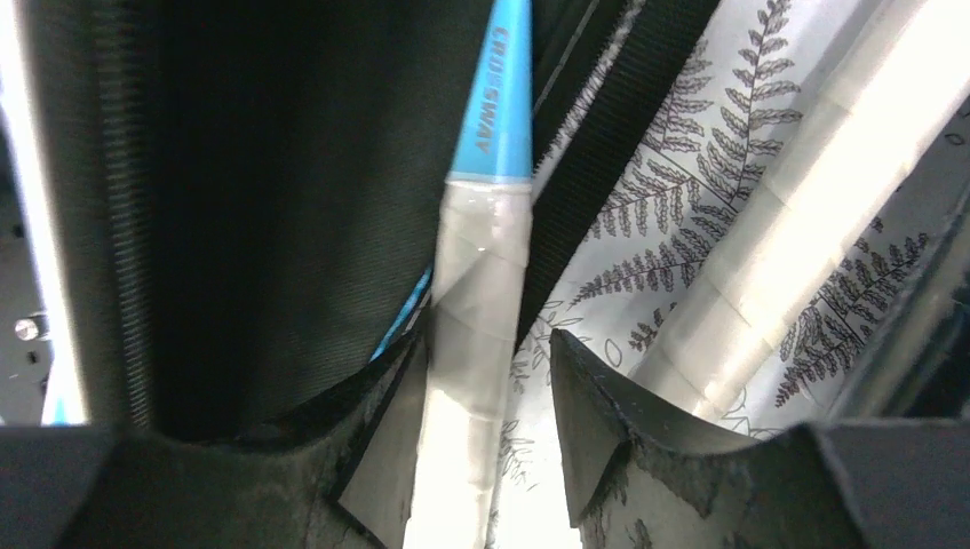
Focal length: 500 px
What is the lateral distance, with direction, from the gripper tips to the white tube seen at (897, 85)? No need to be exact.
right 9 centimetres
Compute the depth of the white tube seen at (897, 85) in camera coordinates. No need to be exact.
10 centimetres
